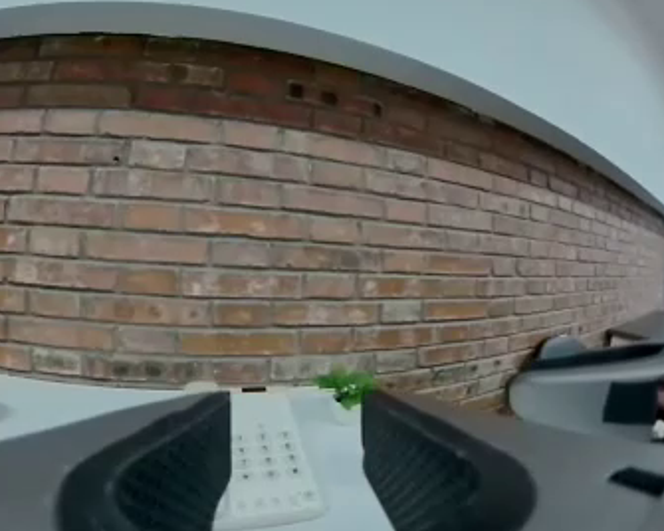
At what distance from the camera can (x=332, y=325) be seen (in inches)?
24.27

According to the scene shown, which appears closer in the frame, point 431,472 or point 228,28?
point 431,472

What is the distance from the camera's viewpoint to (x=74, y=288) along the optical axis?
42.5cm

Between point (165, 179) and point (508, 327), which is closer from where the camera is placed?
point (165, 179)

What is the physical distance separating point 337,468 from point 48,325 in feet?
1.812

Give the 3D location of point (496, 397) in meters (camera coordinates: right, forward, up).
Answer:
(0.511, 0.845, -0.406)

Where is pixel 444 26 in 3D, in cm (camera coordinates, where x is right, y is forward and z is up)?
(25.8, 52.6, 50.9)

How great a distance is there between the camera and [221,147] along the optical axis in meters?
0.511

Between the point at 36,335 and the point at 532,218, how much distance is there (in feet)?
4.216

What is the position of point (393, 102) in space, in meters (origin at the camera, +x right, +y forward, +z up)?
(0.150, 0.642, 0.379)

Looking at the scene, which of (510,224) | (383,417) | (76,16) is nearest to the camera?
(383,417)

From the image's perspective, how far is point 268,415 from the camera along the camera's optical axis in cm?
38.3

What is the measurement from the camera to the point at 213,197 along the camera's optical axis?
20.16 inches

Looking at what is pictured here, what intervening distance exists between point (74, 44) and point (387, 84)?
68.8 centimetres

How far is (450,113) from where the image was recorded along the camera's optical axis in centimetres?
70.8

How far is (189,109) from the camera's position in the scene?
48.1cm

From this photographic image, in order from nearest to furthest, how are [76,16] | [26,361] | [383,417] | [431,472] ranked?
[431,472] → [383,417] → [76,16] → [26,361]

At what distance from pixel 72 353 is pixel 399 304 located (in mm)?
680

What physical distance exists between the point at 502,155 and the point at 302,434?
2.841 feet

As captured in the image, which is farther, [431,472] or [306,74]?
[306,74]

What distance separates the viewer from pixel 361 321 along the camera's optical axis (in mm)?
642

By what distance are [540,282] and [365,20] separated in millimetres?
897

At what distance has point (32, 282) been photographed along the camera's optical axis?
15.44 inches
